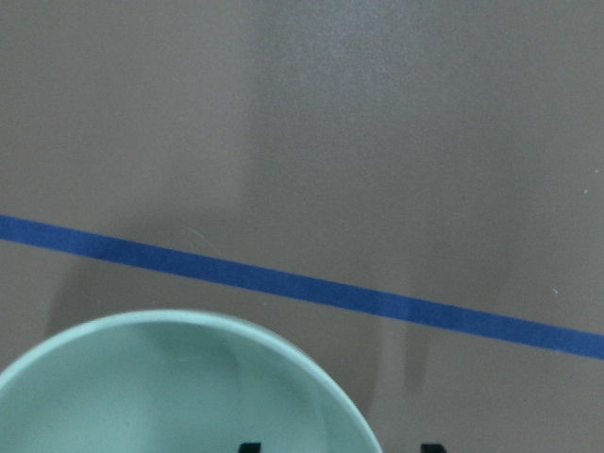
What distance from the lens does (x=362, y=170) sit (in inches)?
6.93

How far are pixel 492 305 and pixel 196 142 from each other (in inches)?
5.40

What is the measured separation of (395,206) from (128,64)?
0.399 ft

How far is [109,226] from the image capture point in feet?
0.578

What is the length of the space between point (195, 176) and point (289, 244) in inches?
1.84

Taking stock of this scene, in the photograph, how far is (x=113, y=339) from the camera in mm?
151

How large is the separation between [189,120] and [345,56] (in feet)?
0.223

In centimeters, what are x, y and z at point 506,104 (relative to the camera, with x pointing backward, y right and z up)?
(-17.5, 8.2, 4.9)

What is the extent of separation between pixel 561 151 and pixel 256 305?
139 millimetres

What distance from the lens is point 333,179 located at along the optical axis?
0.176m

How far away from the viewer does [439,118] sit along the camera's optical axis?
175 mm

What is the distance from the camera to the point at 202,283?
17.7 centimetres

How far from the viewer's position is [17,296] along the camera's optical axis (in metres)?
0.177

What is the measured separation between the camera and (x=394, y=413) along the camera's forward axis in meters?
0.178

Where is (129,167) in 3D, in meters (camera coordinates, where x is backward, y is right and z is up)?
(-0.176, -0.070, 0.023)

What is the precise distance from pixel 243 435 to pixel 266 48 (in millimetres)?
154

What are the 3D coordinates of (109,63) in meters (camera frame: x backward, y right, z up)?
(-0.174, -0.077, 0.065)

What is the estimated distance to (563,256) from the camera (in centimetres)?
17.7
